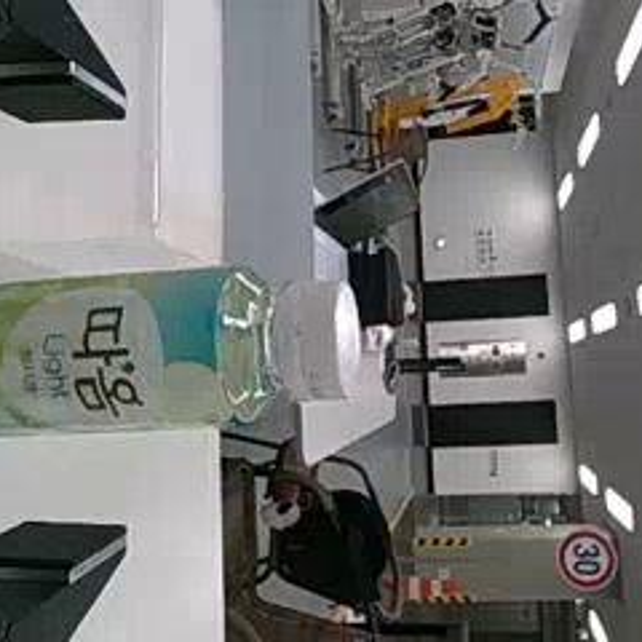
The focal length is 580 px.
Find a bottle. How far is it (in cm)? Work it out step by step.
Location: (167, 349)
Endpoints: (132, 276), (142, 428)
Apparent size = sqrt((142 - 132)**2 + (428 - 276)**2) = 152 px
Real size ~ 4.9 cm
Distance = focal length * real size / apparent size = 580 * 4.9 / 152 = 18.7 cm
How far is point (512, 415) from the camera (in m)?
6.54
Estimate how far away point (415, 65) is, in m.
4.91
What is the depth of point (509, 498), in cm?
656.6
